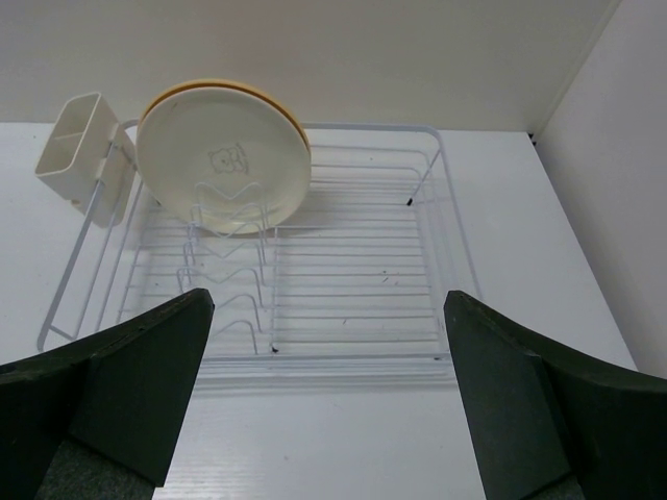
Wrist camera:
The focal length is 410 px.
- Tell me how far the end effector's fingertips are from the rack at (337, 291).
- Roughly 36.8 centimeters
